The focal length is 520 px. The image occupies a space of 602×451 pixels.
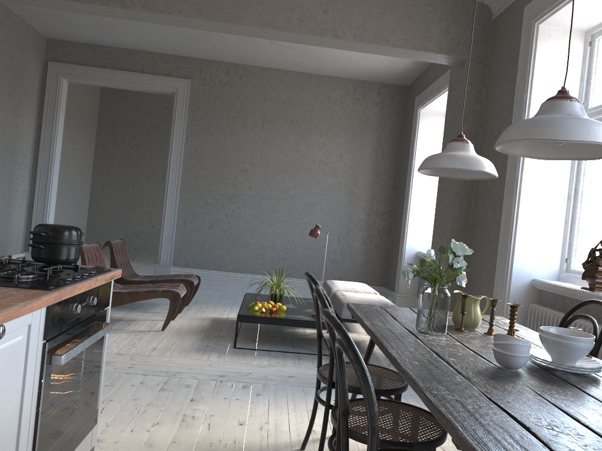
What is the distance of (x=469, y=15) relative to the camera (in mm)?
4654

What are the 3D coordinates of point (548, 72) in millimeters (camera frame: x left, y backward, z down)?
(-1821, -3770, -1127)

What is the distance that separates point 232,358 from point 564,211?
278 cm

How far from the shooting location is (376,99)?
7682mm

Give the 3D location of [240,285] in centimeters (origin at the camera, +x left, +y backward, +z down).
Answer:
(87, -760, 87)

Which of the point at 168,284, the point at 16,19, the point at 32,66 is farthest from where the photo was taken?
the point at 32,66

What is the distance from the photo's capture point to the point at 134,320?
17.0 ft

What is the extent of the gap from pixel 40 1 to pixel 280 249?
4290 mm

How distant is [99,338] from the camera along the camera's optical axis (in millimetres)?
2054

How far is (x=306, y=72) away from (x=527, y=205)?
15.2ft

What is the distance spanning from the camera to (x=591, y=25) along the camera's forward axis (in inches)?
144

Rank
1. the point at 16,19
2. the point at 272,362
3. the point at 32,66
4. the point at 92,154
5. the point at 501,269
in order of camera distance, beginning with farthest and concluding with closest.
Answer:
the point at 92,154, the point at 32,66, the point at 16,19, the point at 272,362, the point at 501,269

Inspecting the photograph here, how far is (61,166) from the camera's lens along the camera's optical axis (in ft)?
27.6

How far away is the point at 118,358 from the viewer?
12.7 feet

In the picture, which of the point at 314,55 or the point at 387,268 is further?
the point at 387,268

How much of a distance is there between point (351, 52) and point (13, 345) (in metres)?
5.78

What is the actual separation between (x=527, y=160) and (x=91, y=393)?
3208mm

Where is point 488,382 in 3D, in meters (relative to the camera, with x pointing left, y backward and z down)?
(-0.57, -1.55, 0.47)

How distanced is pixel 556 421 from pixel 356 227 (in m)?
6.46

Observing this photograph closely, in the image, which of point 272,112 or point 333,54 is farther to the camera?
point 272,112

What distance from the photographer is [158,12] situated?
4.51 meters

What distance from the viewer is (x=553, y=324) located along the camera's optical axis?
344 cm
